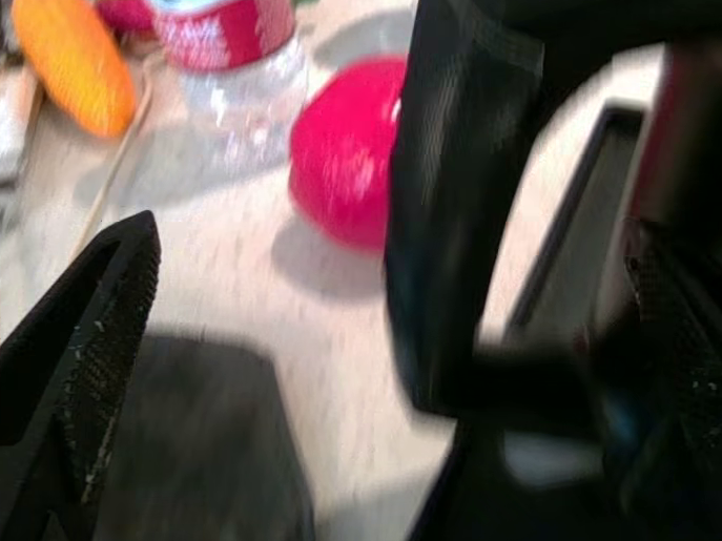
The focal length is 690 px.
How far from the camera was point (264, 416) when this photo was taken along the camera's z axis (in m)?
0.243

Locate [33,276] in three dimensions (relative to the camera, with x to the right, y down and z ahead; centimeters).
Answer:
(-15.7, 0.3, 31.9)

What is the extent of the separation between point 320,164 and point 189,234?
96 mm

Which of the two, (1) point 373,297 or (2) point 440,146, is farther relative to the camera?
(1) point 373,297

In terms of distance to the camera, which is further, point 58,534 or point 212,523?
point 212,523

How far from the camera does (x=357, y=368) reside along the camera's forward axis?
0.266 meters

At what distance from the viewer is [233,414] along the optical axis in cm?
24.4

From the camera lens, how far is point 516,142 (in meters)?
0.109

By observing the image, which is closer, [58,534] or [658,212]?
[58,534]

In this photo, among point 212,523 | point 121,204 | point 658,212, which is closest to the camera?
point 658,212

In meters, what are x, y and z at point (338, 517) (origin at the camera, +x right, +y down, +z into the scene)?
(-0.008, 0.084, 0.231)

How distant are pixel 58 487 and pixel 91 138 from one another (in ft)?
1.115

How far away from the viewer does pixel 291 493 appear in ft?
0.743

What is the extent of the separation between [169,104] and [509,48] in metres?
0.326

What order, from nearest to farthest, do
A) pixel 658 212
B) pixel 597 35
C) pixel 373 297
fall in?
1. pixel 597 35
2. pixel 658 212
3. pixel 373 297

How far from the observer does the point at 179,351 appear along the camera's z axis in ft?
0.857

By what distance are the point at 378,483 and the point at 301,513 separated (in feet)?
0.098

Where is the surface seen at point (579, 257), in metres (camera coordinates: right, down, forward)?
(0.089, -0.005, 0.279)

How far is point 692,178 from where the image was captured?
0.408ft

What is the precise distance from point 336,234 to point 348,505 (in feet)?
0.339

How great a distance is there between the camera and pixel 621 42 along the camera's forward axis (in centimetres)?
10.0

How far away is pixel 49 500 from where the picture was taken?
7.8 cm
